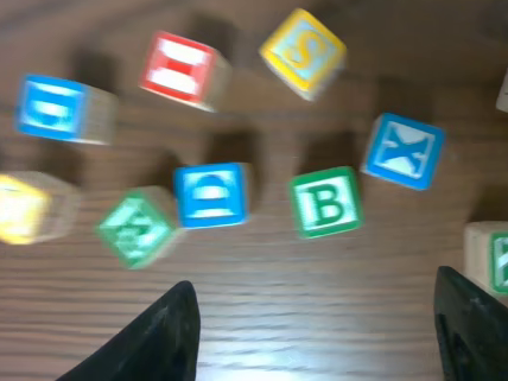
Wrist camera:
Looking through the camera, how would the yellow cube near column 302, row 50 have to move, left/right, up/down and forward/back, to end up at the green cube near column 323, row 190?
Right 1.0 centimetres, then down 6.7 centimetres, then forward 0.1 centimetres

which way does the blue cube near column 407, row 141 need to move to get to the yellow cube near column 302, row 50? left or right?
Left

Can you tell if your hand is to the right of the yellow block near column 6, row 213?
Yes

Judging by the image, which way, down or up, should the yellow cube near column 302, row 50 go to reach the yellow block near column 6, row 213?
Down

